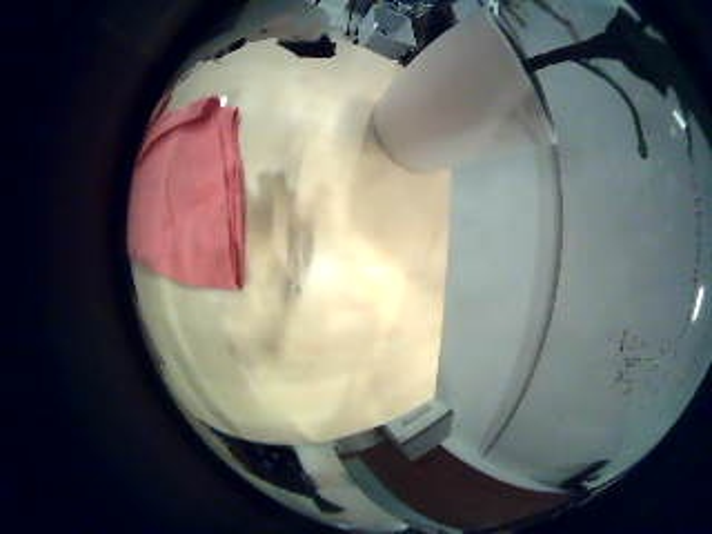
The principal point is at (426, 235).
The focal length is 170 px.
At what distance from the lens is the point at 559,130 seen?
48.9 cm

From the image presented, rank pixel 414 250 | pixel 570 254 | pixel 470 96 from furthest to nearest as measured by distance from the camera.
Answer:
1. pixel 570 254
2. pixel 414 250
3. pixel 470 96

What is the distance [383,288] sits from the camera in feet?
0.810

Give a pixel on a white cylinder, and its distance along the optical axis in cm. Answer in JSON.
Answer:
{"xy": [457, 101], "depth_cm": 12.6}

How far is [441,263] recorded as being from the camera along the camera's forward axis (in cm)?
32.7

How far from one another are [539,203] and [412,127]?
1.997 ft

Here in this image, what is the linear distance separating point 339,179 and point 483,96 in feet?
0.627

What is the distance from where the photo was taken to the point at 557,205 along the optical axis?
52.5cm

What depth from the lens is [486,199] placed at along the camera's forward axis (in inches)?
29.36

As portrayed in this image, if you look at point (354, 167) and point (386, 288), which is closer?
point (354, 167)

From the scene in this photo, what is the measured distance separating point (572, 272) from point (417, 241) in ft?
1.927

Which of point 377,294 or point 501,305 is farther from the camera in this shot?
point 501,305

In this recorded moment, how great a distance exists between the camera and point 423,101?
14.2 centimetres

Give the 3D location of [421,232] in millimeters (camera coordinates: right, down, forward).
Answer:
(-9, -5, 292)

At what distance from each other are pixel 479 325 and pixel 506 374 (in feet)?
0.970

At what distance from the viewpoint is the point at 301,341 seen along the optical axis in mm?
164

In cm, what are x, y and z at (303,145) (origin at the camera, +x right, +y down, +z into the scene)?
(-15.6, -11.3, 16.4)

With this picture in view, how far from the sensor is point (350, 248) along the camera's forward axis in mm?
213
